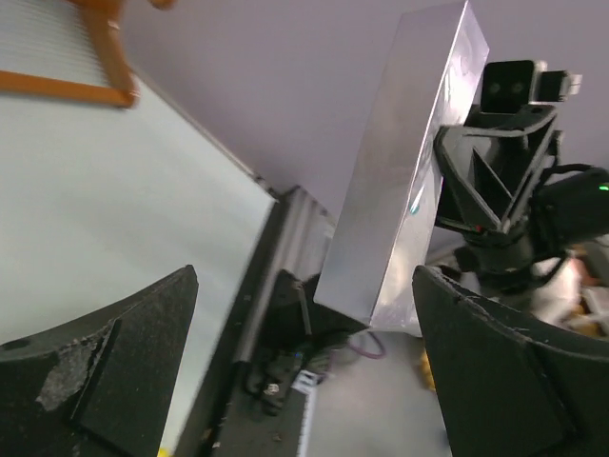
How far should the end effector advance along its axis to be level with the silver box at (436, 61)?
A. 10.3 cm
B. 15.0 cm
A.
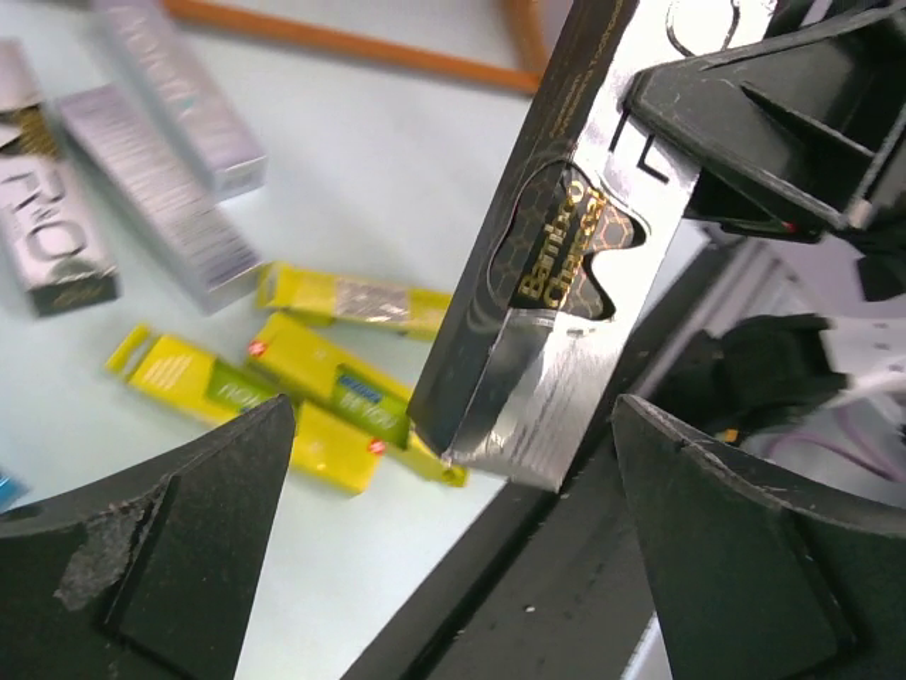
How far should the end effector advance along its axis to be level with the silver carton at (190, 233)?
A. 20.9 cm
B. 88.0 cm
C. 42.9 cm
A.
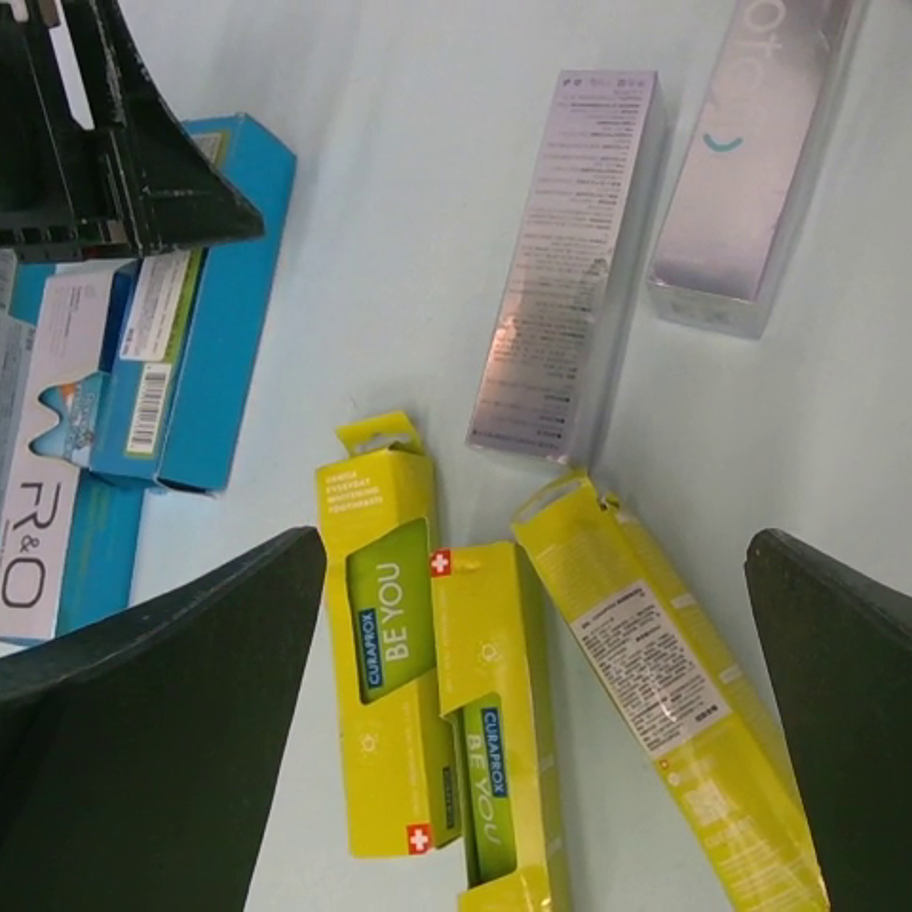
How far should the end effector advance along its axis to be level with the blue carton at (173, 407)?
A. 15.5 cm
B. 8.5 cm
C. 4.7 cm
A.
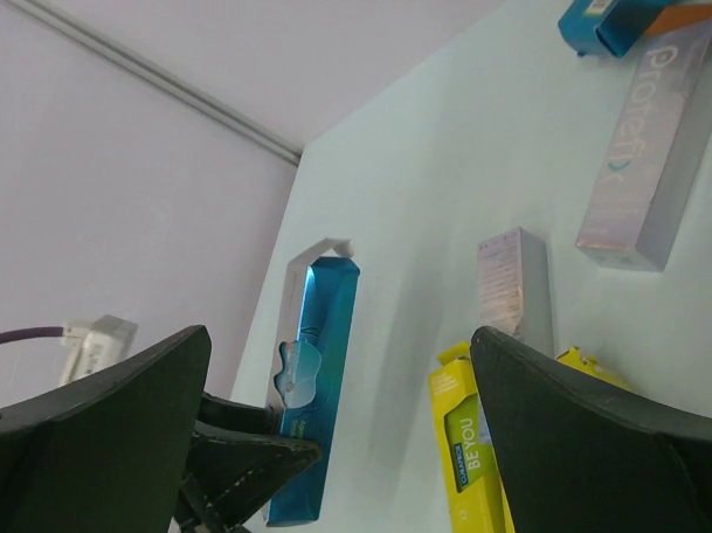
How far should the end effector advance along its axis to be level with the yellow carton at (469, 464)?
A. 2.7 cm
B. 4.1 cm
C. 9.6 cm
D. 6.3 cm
A.
